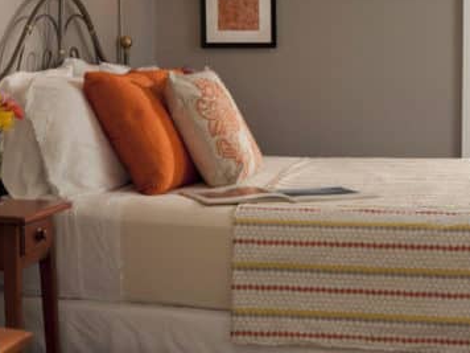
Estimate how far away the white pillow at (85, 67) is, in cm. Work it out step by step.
Opposite edges: (64, 59), (157, 68)
Real size ≈ 35.4 cm
Size in the image = √((157 − 64)² + (68 − 59)²) = 93 px
Focal length ≈ 1000 px
Depth = focal length × real size ÷ size in the image = 1000 × 35.4 ÷ 93 = 380.6 cm
